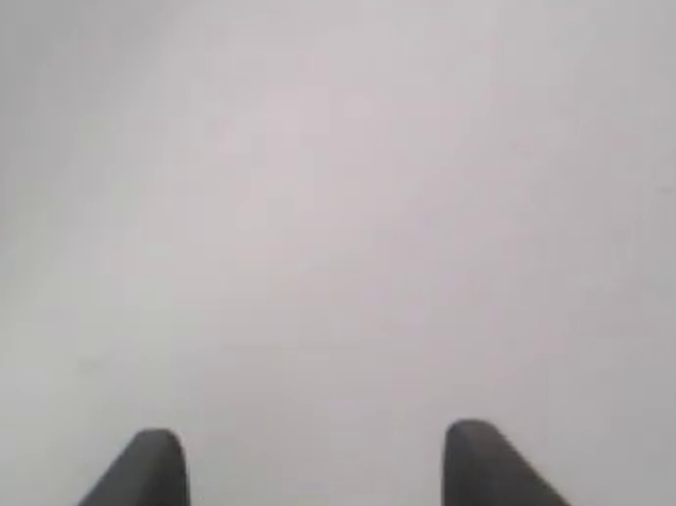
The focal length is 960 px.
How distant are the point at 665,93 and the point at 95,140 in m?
0.152

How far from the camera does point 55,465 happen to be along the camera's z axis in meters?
0.273

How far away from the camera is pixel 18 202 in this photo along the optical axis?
285mm

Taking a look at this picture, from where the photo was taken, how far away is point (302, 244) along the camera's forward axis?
0.237 meters

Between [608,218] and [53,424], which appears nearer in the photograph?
[608,218]

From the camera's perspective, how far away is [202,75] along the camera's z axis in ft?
0.836

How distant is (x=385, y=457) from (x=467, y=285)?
0.147 ft

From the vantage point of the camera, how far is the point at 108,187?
268 millimetres

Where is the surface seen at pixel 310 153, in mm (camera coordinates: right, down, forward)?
(-7, -24, 238)

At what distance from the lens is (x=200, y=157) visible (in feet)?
0.832

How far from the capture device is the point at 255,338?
242mm

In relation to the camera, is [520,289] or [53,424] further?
[53,424]

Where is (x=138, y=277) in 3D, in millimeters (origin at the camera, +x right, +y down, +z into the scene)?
(-55, 7, 261)

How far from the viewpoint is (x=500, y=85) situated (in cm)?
21.6

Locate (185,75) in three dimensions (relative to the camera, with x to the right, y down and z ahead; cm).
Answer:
(-4.1, -4.7, 25.8)

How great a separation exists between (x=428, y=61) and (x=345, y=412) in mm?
84

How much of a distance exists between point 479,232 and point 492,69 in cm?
3.6

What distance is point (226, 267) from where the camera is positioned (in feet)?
0.814

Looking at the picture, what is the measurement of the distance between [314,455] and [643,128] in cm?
10.5

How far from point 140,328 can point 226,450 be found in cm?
4.2
